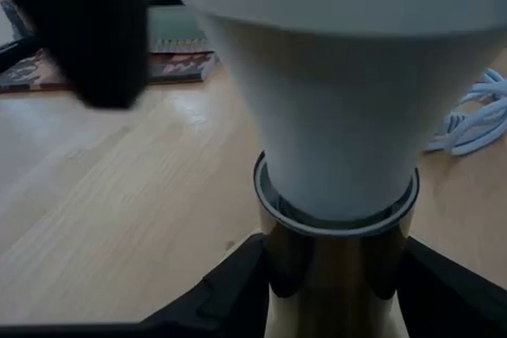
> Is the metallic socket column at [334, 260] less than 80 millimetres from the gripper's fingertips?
yes
